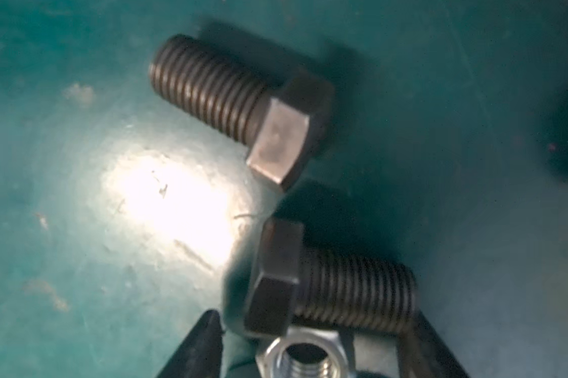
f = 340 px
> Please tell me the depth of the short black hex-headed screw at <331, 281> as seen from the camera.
80 millimetres
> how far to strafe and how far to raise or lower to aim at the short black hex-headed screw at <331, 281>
3 millimetres to the right / 26 millimetres up
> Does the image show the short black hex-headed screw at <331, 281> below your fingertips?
no
